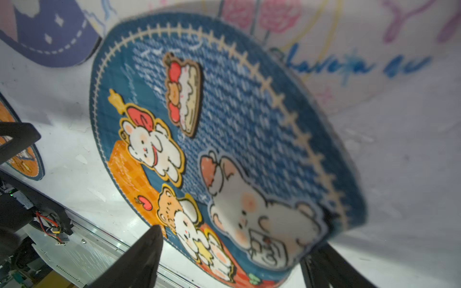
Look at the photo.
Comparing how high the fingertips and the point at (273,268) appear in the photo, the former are higher.
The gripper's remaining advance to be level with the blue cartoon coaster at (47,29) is 2 inches.
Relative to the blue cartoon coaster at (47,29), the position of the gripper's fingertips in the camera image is lower.
